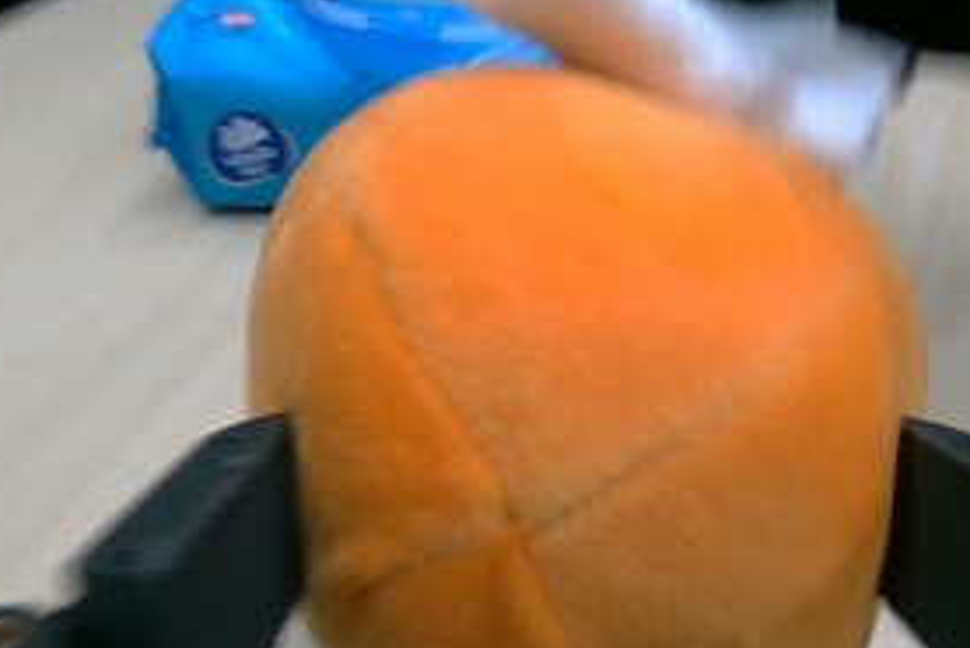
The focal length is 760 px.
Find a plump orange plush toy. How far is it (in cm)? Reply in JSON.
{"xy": [586, 348], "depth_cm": 7.7}
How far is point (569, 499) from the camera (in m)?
0.076
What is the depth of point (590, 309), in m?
0.077
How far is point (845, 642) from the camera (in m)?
0.088
